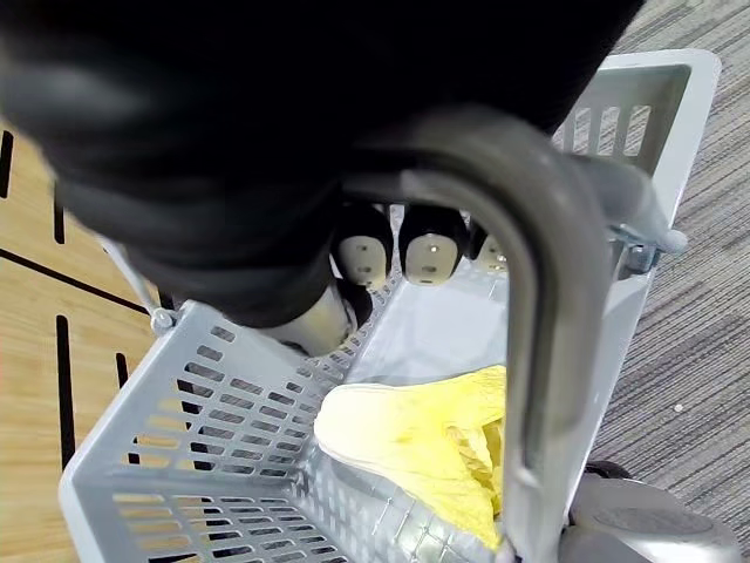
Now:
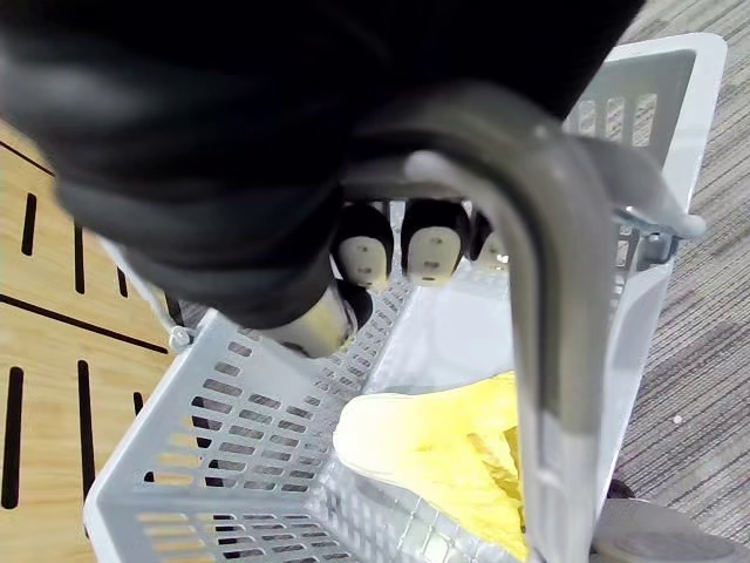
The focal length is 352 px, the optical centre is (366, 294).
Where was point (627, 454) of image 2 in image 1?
[626, 439]
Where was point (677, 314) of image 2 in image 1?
[685, 305]
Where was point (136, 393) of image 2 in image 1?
[119, 354]
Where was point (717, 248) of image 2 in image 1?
[729, 240]
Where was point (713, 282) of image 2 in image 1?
[722, 274]
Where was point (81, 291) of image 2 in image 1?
[61, 241]
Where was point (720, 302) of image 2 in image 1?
[727, 294]
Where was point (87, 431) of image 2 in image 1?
[67, 390]
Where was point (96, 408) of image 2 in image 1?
[77, 367]
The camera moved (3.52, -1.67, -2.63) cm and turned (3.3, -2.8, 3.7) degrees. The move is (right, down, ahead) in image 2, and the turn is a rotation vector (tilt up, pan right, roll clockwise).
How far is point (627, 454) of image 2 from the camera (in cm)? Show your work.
In image 1: (626, 439)
Lens distortion: small
With the camera's turn undone = (626, 439) rotated by (-3.3, 2.8, -3.7) degrees = (671, 451)
Shift in x = 671 − 627 = 44 px
Pixels from centre = 671 − 366 = 305 px
Depth = (focal length × move right − pixels from centre × move ahead) ÷ shift = (352 × 3.52 − 305 × (-2.63)) ÷ 44 = (1239.04 − (-802.15)) ÷ 44 = 2041.19 ÷ 44 = 46.4 cm
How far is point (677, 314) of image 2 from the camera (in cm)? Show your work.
In image 1: (685, 305)
Lens distortion: small
With the camera's turn undone = (685, 305) rotated by (-3.3, 2.8, -3.7) degrees = (719, 304)
Shift in x = 719 − 677 = 42 px
Pixels from centre = 719 − 366 = 353 px
Depth = (focal length × move right − pixels from centre × move ahead) ÷ shift = (352 × 3.52 − 353 × (-2.63)) ÷ 42 = (1239.04 − (-928.39)) ÷ 42 = 2167.43 ÷ 42 = 51.6 cm
